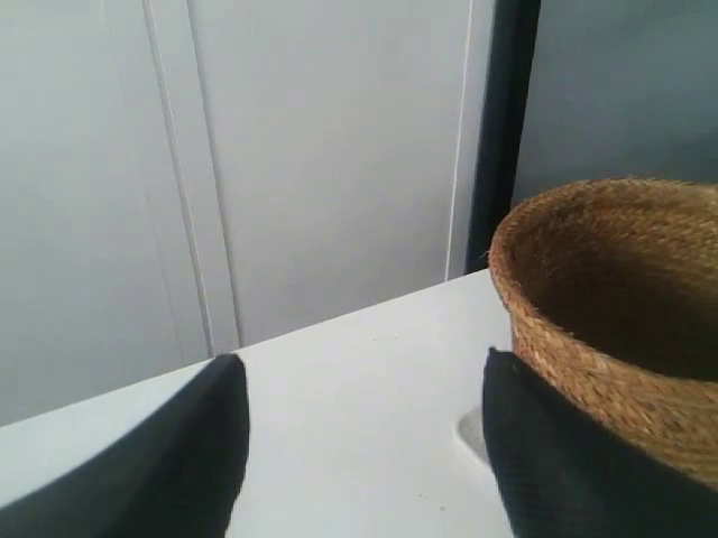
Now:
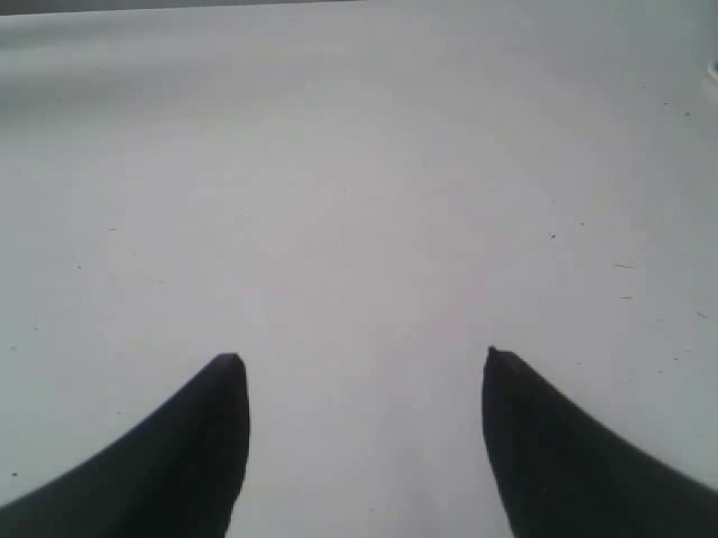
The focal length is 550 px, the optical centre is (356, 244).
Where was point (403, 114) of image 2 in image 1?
out of view
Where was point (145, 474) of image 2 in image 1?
on the gripper
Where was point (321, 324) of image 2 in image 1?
out of view
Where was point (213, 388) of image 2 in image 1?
on the gripper
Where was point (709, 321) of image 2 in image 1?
out of view
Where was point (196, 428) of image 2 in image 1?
on the gripper
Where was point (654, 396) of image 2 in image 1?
out of view
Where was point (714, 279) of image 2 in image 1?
out of view
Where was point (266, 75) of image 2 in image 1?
out of view
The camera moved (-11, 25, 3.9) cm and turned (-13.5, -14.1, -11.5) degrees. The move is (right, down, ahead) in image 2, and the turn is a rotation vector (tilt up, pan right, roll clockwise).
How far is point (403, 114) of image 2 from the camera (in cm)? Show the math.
Same point in image 1: out of view, so can't triangulate
Estimated depth: about 46.7 cm
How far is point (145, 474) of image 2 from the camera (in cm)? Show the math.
Same point in image 1: it moves with the camera, so can't triangulate
Estimated depth: about 7.3 cm
